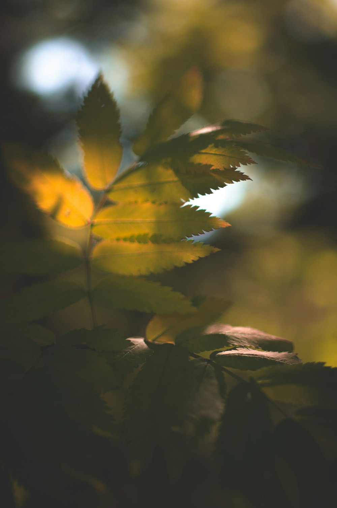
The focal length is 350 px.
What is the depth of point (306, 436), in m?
0.09
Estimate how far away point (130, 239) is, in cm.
13.0
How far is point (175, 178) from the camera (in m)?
0.12
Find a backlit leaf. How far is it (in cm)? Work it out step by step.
Pixel: (153, 222)
Endpoints: (94, 222), (225, 222)
Size in the image = 225 - 94 = 131 px
Physical size ≈ 4.6 cm
Distance from the camera = focal length * physical size / size in the image = 350 * 4.6 / 131 = 12.3 cm
